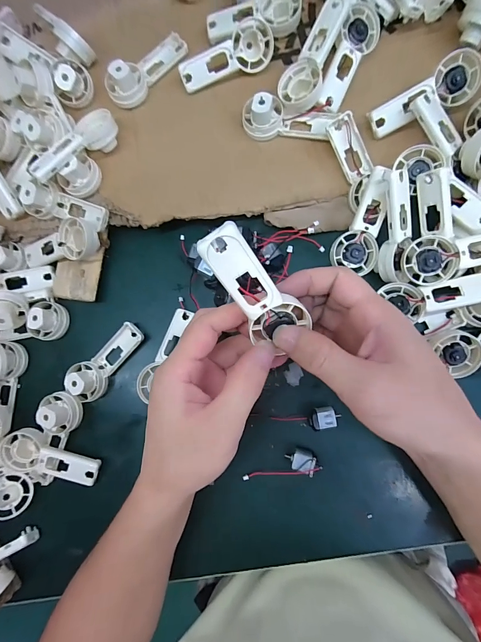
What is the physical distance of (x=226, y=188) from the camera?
0.31 m

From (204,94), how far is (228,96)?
0.03 metres

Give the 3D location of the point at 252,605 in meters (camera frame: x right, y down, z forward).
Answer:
(0.011, 0.265, 0.295)

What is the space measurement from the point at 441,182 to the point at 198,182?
0.21 metres

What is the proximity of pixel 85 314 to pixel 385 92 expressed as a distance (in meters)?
0.37

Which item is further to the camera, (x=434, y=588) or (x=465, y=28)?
(x=434, y=588)

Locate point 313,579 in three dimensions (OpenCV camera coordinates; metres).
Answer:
(0.069, 0.246, 0.302)

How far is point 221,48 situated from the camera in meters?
0.30

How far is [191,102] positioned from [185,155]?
0.186ft

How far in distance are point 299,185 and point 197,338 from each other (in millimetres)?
199

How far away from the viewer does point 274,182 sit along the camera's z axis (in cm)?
31.0

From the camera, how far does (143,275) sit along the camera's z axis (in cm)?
33.1

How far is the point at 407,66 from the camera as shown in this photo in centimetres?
30.7

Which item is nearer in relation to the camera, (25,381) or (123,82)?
(123,82)

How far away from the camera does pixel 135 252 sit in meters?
0.33

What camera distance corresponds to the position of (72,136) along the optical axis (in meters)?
0.30

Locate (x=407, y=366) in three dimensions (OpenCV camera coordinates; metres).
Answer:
(0.089, 0.024, 0.168)

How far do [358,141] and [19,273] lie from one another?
362 millimetres

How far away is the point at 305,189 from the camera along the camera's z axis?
0.31 metres

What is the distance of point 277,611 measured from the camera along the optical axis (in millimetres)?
284
